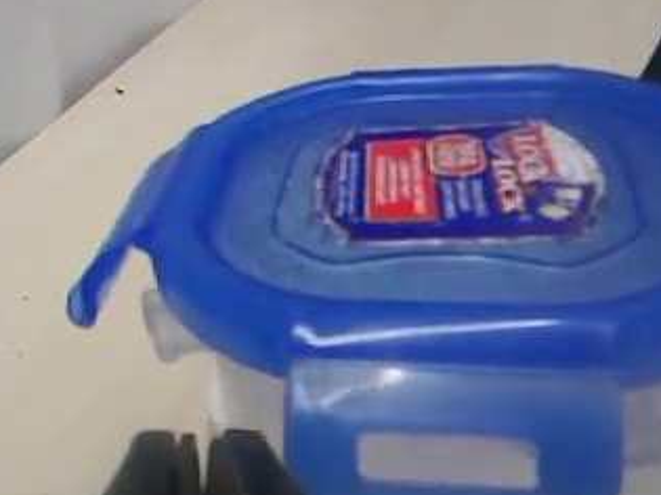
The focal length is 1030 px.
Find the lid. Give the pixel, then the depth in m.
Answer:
[479,231], 0.136 m

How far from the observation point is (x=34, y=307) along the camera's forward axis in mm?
454

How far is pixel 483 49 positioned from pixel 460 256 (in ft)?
1.80

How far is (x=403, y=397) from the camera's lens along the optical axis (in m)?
0.12

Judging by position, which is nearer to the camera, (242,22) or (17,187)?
(17,187)

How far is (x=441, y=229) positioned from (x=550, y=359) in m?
0.03

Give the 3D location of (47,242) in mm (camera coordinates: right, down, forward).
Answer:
(-141, -3, 504)

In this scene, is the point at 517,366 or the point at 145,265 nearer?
the point at 517,366

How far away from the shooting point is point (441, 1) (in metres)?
0.74

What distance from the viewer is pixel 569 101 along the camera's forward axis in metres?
0.17

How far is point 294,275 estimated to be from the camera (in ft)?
0.43

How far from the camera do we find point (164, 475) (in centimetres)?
11.0

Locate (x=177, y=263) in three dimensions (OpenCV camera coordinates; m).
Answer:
(-0.020, 0.002, 0.136)

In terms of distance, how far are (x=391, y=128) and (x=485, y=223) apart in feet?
0.11

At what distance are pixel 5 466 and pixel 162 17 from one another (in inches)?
18.28

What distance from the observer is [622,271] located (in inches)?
4.97

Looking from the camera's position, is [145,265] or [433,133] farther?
[145,265]

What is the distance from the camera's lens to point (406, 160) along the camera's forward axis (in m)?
0.16
